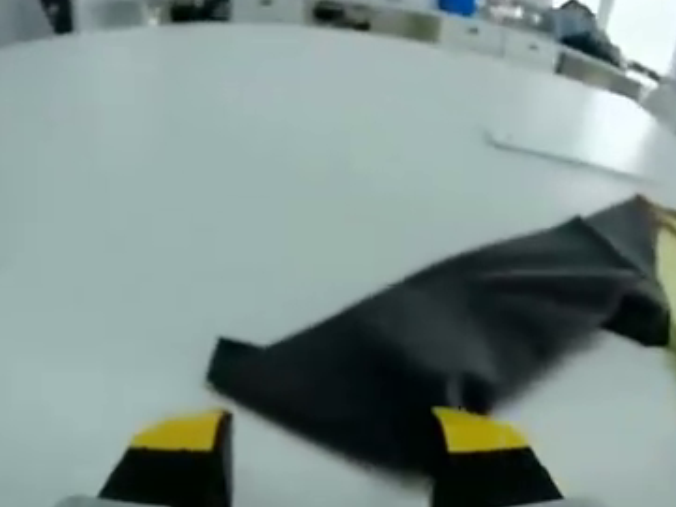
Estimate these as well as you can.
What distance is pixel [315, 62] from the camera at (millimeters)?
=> Roughly 562 mm.
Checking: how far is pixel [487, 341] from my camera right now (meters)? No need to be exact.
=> Approximately 0.17 m.
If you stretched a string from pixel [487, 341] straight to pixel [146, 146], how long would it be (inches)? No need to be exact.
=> Estimated: 12 in.
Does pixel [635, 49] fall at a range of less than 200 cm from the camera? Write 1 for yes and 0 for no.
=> 0
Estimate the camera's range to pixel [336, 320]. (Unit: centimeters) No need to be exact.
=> Depth: 18 cm.
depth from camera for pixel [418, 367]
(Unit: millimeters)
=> 158 mm or so.
